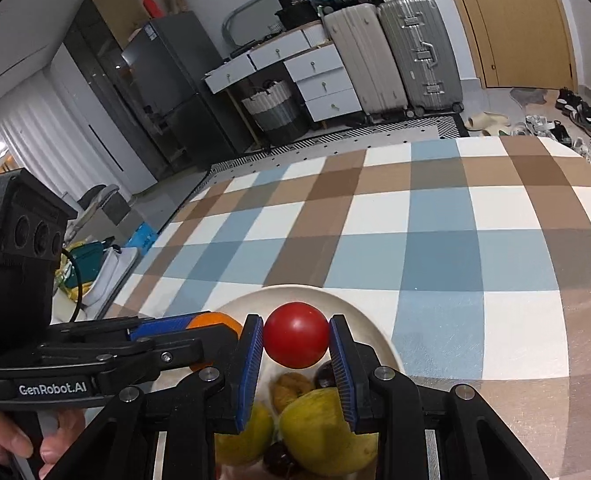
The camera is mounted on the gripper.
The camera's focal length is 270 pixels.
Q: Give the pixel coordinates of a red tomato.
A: column 296, row 340
